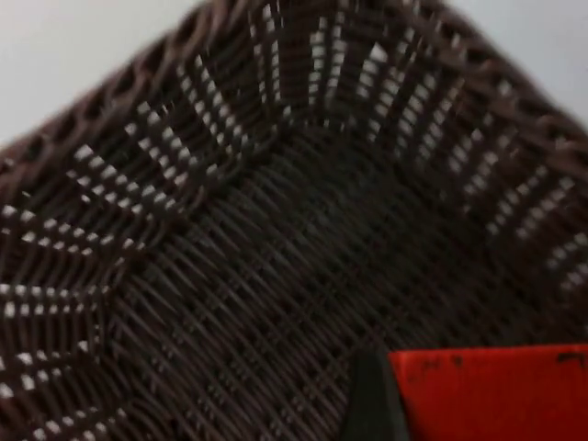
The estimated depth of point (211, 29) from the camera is 7 inches.
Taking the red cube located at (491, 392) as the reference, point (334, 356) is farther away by 4 inches.
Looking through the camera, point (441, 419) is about 4 inches away.
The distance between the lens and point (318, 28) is 8 inches.
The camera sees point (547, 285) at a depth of 8 inches.
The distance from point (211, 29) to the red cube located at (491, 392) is 5 inches.
